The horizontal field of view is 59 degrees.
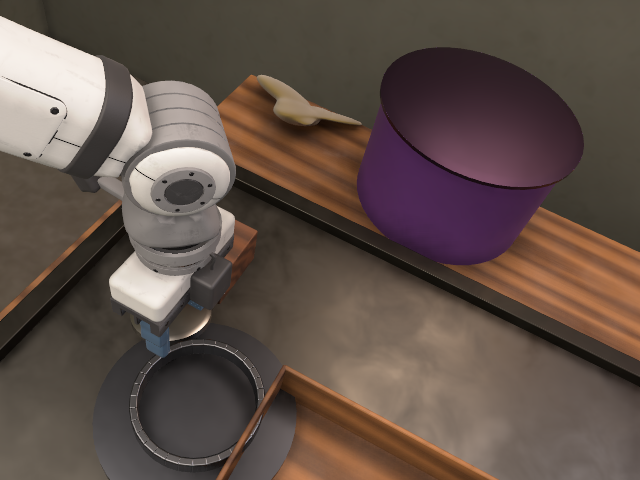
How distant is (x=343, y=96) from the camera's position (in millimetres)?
1788

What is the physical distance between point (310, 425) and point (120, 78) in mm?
398

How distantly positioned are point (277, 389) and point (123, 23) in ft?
5.924

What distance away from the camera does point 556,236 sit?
2.852 ft

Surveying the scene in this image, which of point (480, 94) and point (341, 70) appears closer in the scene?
point (480, 94)

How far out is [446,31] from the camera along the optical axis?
4.928 ft

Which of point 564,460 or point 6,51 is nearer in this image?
point 6,51

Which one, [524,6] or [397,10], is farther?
[397,10]

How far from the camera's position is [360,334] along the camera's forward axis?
66.4 centimetres

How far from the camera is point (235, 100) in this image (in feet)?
3.054

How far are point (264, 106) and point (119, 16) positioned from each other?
132.6 cm

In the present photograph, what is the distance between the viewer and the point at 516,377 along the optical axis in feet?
2.184

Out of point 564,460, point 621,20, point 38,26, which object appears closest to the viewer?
point 564,460

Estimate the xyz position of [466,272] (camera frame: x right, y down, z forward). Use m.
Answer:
(0.204, 0.045, 0.793)

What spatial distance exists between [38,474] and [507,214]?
587mm

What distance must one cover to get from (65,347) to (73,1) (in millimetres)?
1830

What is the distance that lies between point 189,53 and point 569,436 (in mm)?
1730

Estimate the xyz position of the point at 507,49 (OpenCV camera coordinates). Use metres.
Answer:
(0.483, -0.491, 1.464)

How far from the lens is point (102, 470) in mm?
525

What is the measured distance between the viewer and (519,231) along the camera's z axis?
792 millimetres

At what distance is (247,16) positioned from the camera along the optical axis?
1743 millimetres

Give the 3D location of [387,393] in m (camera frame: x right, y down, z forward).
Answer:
(0.074, 0.168, 0.624)

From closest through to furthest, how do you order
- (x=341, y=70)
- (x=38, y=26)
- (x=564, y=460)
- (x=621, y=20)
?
(x=564, y=460) → (x=621, y=20) → (x=341, y=70) → (x=38, y=26)
